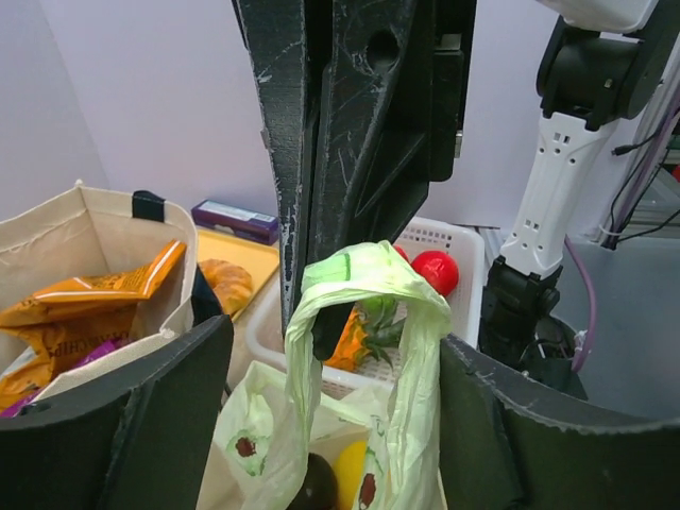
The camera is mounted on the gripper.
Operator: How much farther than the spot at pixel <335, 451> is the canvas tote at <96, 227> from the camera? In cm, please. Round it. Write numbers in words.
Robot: Seventeen centimetres.
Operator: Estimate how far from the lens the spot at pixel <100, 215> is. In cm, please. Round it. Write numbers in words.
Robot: Forty-seven centimetres.
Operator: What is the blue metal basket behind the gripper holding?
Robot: The basket is white and looks plastic, and it holds red and orange produce-like items.
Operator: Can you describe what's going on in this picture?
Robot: A black gripper is holding the handle of a pale green plastic bag that has a dark round item and a yellow item inside. Around it are a cream fabric bag with orange packaging, a white basket of colorful produce-like items, and a croissant-like pastry near a purple box. A white and black robot arm stands on the right against pale walls.
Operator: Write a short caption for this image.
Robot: Robot gripper lifting a plastic bag handle
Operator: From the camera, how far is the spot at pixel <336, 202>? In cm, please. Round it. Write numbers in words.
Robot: Eleven centimetres.
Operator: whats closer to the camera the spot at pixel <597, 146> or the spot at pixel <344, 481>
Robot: The spot at pixel <344, 481>.
